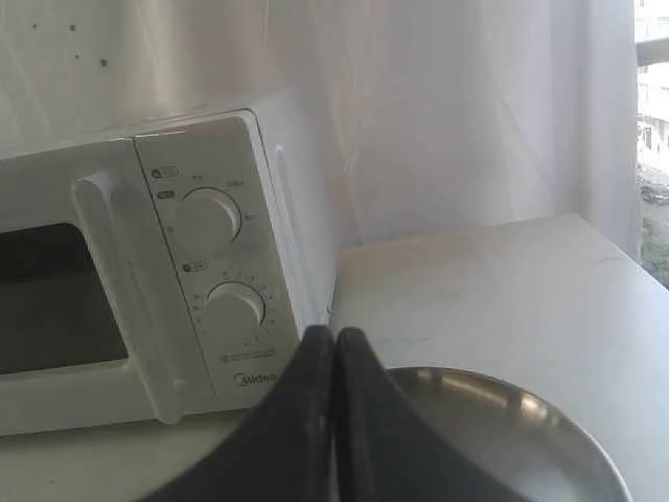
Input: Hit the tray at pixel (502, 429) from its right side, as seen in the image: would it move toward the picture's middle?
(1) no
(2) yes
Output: (2) yes
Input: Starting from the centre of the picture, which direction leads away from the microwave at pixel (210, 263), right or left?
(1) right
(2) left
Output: (1) right
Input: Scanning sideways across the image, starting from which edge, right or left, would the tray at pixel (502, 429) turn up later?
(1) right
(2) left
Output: (2) left
